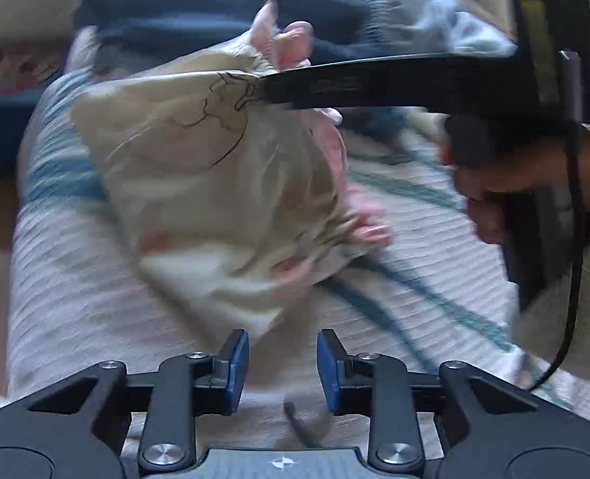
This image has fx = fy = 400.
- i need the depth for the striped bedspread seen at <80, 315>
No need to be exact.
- 9 in
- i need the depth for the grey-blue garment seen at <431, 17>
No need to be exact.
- 21 in
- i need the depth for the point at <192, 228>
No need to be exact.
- 9 in
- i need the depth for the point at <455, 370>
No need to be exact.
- 4 in
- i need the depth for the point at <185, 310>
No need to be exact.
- 9 in
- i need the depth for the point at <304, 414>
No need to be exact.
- 9 in
